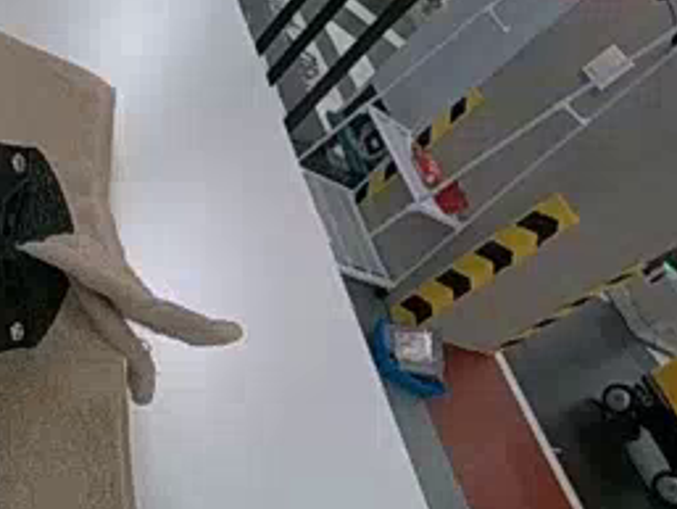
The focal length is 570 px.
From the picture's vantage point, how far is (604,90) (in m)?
2.126

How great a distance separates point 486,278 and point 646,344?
15.178 feet

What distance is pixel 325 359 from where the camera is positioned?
0.467 meters

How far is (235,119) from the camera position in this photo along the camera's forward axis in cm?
60.8

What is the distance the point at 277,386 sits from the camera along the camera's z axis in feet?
1.334

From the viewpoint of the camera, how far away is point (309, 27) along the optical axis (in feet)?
8.451

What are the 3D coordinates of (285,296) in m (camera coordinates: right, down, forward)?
(-0.046, 0.035, 0.480)

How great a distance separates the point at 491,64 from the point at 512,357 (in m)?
1.618

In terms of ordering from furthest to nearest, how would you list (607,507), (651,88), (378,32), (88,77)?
(607,507)
(378,32)
(651,88)
(88,77)

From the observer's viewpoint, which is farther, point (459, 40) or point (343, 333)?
point (459, 40)

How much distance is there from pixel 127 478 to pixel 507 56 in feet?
8.056

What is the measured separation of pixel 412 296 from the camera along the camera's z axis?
95.53 inches

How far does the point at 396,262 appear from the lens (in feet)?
8.244

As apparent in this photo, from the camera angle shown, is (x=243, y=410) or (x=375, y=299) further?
(x=375, y=299)

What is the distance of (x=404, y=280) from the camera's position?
2469mm

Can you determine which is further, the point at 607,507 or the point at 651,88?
the point at 607,507

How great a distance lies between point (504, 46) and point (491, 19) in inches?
5.99

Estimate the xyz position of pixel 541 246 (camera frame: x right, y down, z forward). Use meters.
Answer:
(0.754, -0.031, 2.265)

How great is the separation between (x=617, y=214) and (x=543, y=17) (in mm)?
817

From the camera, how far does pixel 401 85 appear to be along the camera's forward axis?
276.3cm

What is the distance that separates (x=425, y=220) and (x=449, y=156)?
0.307m

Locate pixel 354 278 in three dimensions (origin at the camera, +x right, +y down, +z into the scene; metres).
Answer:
(0.057, 0.098, 2.430)

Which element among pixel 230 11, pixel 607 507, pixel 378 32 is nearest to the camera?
pixel 230 11
